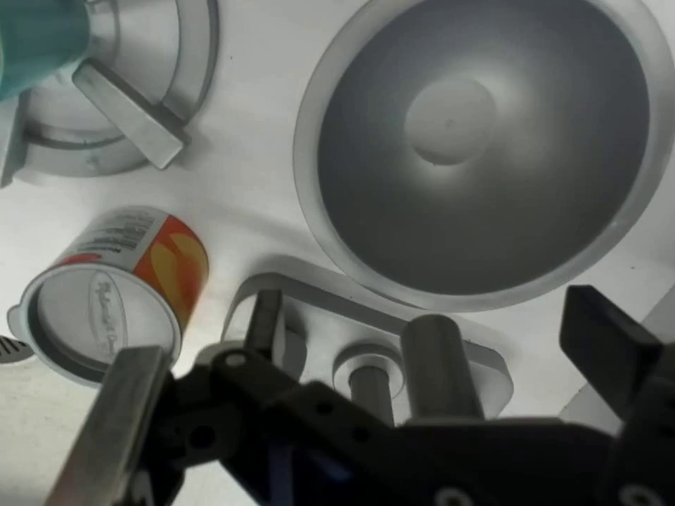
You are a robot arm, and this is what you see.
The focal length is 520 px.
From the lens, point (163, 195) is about 27 centimetres away.
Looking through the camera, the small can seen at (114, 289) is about 21 centimetres away.
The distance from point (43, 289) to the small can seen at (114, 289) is 3 centimetres.
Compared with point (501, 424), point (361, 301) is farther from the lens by 19 centimetres.
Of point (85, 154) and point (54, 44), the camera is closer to point (54, 44).
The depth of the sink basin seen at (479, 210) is 27 centimetres.
